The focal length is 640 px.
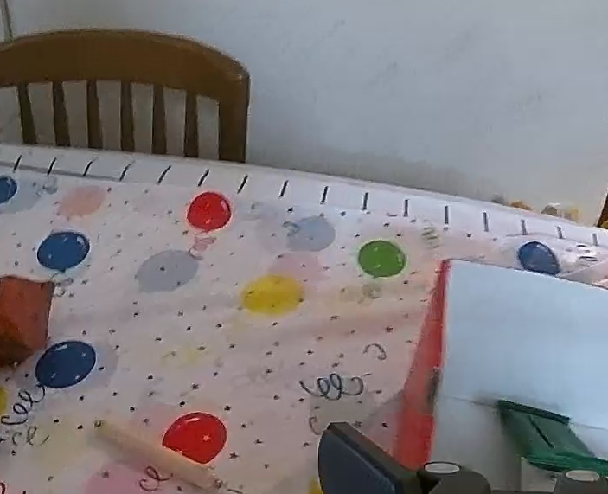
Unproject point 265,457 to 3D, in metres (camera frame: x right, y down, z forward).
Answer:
(-0.019, 0.122, 0.366)

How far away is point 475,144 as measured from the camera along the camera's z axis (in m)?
1.273

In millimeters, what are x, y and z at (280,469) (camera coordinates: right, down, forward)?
(-10, 127, 360)

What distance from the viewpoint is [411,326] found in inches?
18.37

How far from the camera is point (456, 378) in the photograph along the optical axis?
1.322 feet

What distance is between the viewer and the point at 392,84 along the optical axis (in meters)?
1.219

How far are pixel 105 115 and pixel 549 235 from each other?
677mm

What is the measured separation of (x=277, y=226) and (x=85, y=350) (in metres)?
0.203

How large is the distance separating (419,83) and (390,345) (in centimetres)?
86.5

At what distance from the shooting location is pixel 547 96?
3.915ft

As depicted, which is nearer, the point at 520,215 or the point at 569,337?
the point at 569,337

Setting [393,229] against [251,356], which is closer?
[251,356]

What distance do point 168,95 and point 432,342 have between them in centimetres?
69.5

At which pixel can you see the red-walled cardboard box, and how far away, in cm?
(432, 369), 29.9 cm

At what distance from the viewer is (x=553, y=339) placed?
1.215 ft

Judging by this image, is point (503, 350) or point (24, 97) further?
point (24, 97)

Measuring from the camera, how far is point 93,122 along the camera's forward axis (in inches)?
37.13

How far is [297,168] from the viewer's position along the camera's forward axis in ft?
4.405
